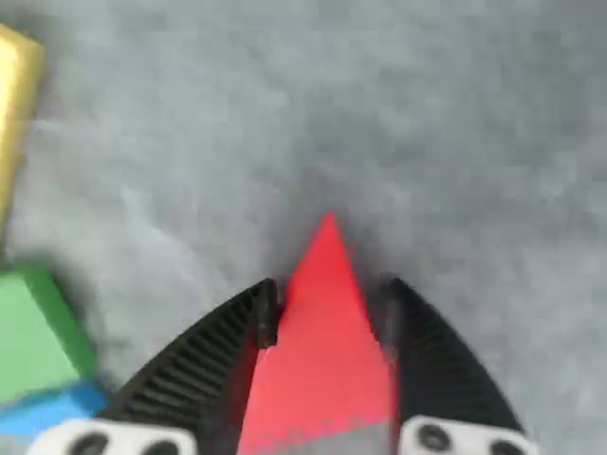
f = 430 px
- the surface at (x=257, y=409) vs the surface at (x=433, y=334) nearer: surface at (x=433, y=334)
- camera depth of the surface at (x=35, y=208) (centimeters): 11
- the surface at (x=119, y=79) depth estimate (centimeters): 10
